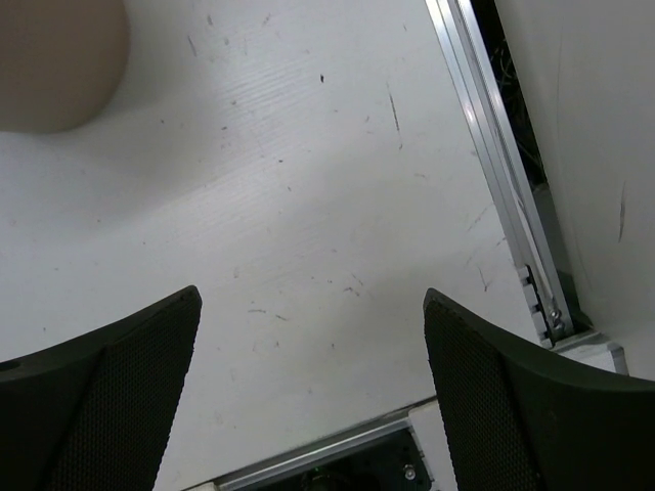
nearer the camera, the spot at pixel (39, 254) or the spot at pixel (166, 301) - The spot at pixel (166, 301).
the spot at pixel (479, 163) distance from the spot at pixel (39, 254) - 0.394 m.
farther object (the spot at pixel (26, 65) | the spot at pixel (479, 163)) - The spot at pixel (479, 163).
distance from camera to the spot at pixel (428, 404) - 0.381 m.
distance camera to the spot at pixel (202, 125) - 0.334 m.
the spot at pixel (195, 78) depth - 0.328 m.
